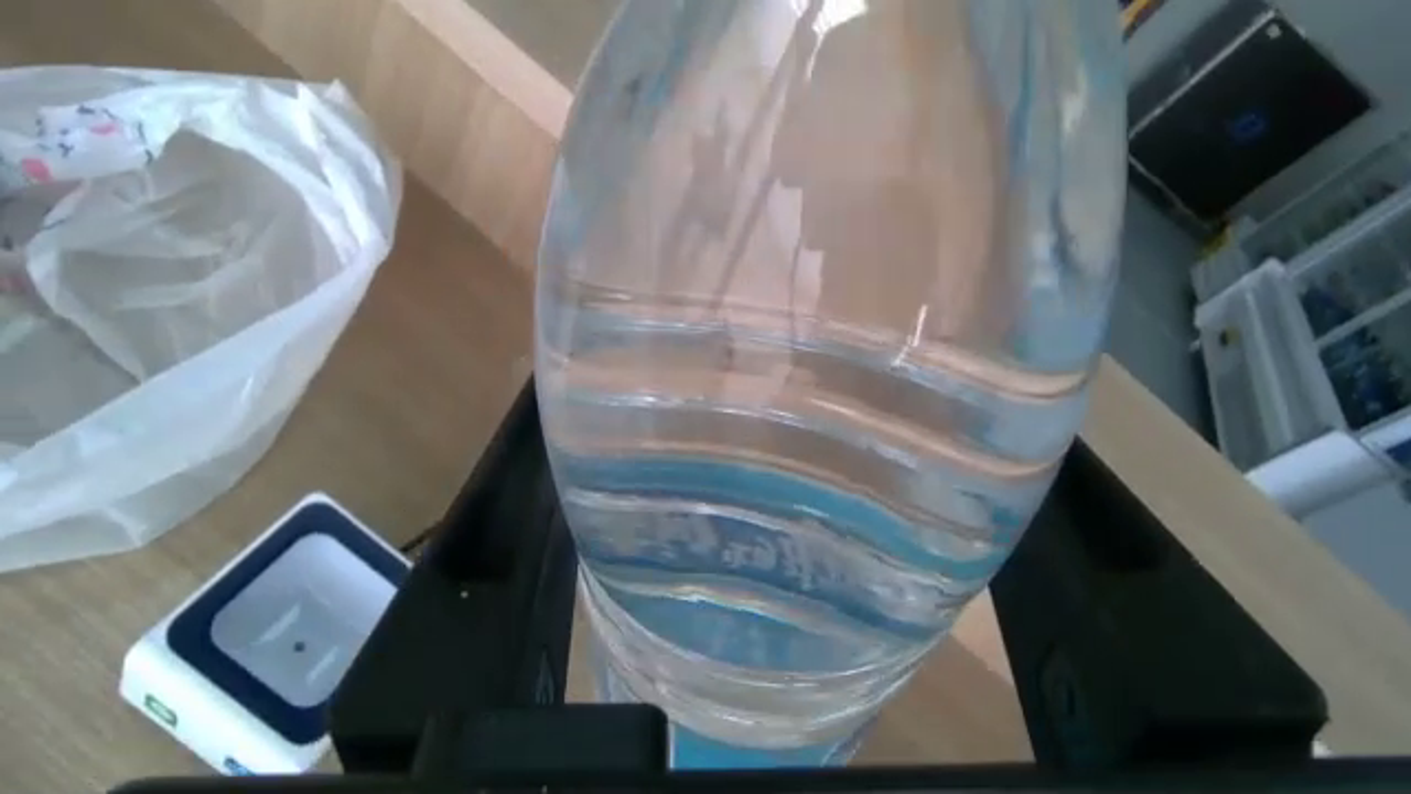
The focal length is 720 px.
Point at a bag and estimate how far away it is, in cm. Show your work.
Position in the image: (203, 186)
Edge pixels: (200, 76), (200, 508)
Size in pixels = 508 - 76 = 432 px
Real size: about 24.5 cm
Depth = focal length * real size / size in pixels = 720 * 24.5 / 432 = 40.8 cm
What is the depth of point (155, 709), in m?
0.336
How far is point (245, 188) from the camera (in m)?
0.458
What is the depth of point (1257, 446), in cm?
267.1
